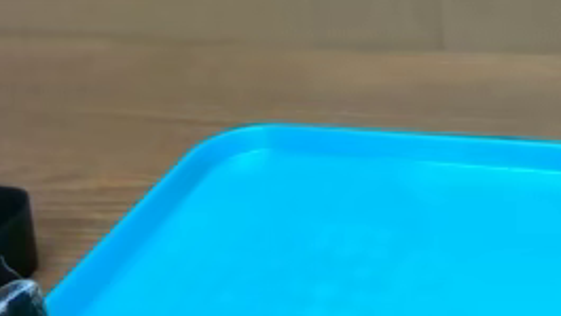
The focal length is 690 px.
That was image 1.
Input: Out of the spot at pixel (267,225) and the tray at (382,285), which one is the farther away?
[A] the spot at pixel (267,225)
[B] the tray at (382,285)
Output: [A] the spot at pixel (267,225)
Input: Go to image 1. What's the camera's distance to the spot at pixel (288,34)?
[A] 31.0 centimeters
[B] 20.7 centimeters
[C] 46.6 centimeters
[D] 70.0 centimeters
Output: [D] 70.0 centimeters
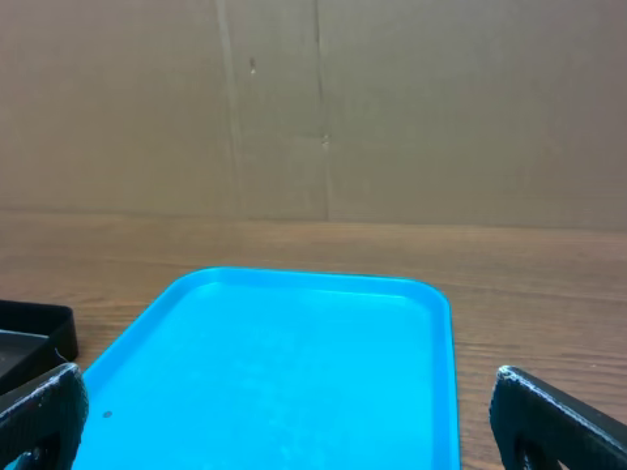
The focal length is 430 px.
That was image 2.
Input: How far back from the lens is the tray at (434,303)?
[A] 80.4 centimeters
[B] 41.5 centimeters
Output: [B] 41.5 centimeters
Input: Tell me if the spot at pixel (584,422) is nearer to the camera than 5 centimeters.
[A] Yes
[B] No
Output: [B] No
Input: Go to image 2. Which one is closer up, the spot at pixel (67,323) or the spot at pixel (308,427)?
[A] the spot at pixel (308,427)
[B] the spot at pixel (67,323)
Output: [A] the spot at pixel (308,427)
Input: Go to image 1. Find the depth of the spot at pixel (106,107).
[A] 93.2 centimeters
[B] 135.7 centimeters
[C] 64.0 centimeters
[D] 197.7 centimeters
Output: [C] 64.0 centimeters
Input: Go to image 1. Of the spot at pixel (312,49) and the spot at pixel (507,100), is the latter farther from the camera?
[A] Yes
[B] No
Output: [B] No
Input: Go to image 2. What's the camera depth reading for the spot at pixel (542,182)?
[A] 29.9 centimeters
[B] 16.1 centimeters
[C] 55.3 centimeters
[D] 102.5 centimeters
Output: [C] 55.3 centimeters
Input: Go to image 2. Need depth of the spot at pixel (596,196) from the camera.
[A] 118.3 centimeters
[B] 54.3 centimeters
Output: [B] 54.3 centimeters
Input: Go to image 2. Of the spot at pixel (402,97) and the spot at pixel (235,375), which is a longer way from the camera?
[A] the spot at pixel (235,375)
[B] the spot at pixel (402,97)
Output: [B] the spot at pixel (402,97)
